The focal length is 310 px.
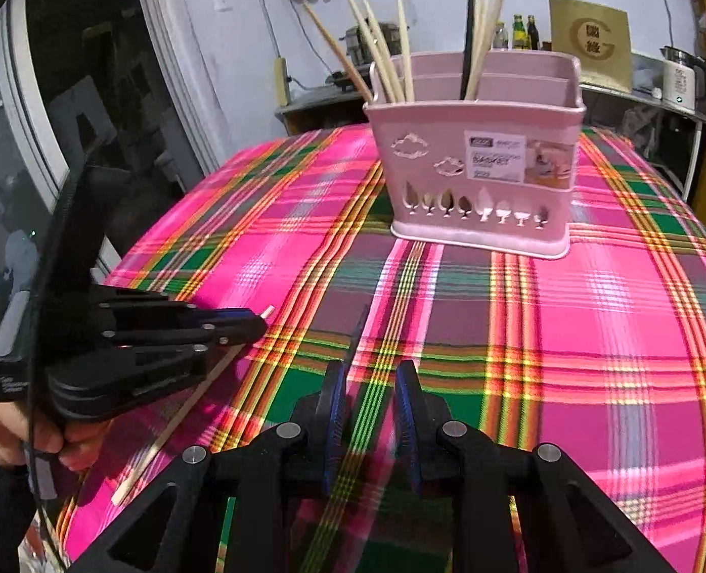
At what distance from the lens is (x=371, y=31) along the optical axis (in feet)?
0.58

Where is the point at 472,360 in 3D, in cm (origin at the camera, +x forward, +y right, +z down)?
(15.5, 6.3, 4.0)

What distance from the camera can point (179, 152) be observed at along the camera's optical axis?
157.0cm

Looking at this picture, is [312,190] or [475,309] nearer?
[475,309]

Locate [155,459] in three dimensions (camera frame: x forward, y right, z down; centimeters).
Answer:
(15.2, -13.4, 11.3)

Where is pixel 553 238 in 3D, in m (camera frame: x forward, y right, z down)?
(0.186, 0.141, -0.035)

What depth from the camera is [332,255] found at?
0.25m

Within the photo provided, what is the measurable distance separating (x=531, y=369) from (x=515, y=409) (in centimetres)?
2.5

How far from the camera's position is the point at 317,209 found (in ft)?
1.05

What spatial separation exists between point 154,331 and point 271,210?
237mm

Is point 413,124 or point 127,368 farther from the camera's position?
point 413,124

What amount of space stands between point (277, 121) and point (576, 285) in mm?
1371

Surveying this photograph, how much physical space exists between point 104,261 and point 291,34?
125.6cm

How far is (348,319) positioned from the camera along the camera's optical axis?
19.9 cm

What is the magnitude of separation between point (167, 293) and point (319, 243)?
0.17 m

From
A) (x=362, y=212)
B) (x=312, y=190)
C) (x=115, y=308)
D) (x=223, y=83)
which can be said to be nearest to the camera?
(x=115, y=308)

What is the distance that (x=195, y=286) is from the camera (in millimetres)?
278

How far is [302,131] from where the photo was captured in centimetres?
132.1

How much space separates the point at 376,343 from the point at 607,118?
1526 mm

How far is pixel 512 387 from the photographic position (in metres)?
0.14

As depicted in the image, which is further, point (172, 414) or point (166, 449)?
point (172, 414)

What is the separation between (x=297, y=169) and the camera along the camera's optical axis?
432 millimetres

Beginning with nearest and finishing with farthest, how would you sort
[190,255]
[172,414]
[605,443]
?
1. [605,443]
2. [172,414]
3. [190,255]
